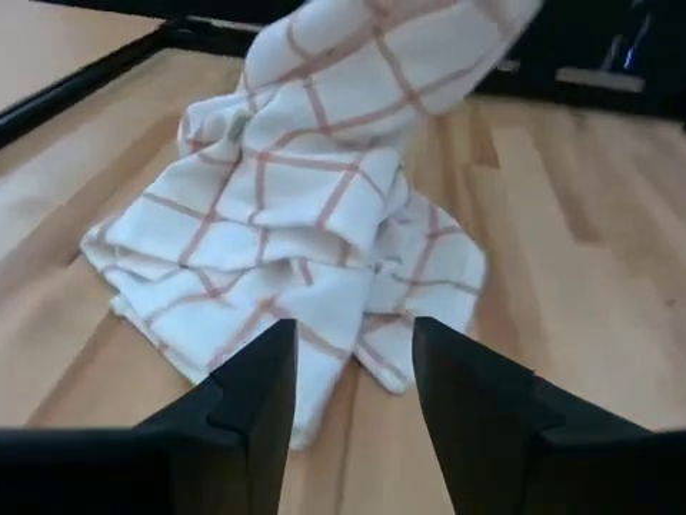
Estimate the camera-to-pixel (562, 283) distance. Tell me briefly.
Close to 348mm.
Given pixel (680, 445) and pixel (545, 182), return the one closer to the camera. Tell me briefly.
The nearer one is pixel (680, 445).
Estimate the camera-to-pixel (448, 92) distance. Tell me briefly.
It's about 228mm away.
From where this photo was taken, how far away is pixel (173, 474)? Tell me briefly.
I'd say 34mm.
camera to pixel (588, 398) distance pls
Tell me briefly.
It's 270mm away.
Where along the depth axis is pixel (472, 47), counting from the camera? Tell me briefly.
It's about 214mm away.
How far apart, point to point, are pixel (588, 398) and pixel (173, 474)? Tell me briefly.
It's about 288mm.
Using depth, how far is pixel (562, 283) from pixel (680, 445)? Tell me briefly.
Close to 335mm.
